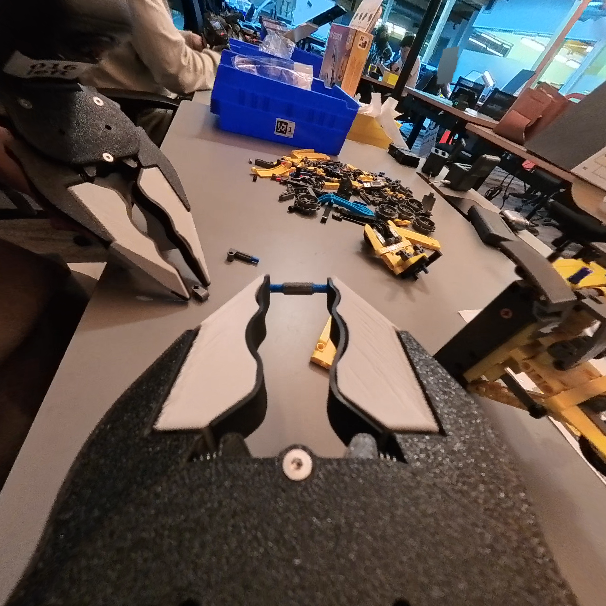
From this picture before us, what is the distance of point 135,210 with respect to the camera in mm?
285

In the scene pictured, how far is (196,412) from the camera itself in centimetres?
6.6

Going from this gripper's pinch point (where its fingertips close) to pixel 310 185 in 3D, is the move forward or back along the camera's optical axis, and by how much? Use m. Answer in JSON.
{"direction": "forward", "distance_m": 0.284}

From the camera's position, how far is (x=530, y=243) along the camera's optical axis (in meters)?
0.53

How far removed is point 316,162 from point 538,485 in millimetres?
537

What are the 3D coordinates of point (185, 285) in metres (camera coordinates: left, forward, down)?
(0.098, 0.211, -0.015)

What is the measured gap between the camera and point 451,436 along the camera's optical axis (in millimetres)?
61

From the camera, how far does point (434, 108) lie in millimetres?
2357

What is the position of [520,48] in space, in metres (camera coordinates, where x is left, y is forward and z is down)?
(-4.125, 4.826, -4.826)

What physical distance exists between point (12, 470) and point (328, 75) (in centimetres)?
128.5

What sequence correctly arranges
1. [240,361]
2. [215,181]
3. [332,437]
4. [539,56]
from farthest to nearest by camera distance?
[539,56], [215,181], [332,437], [240,361]

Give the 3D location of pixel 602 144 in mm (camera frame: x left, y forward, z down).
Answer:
(-365, 309, -193)

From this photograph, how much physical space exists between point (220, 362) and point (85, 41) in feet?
0.59

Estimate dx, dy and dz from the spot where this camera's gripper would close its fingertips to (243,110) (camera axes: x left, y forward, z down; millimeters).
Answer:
(116, 343, -362)

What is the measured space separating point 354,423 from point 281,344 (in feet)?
0.48

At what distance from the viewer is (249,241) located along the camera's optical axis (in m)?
0.30

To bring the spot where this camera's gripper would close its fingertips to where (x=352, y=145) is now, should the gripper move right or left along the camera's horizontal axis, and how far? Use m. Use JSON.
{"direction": "right", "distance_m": 0.135}

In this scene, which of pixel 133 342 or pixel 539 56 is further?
pixel 539 56

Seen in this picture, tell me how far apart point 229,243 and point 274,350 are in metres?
0.14

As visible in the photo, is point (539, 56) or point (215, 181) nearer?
point (215, 181)

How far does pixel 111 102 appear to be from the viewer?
0.622 feet

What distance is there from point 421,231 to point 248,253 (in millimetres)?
307

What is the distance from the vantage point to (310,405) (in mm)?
185

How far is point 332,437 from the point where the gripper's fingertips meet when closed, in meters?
0.11

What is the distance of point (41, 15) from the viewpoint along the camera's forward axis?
0.11m

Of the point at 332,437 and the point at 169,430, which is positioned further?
the point at 332,437

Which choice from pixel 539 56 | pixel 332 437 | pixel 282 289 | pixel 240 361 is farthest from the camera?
pixel 539 56
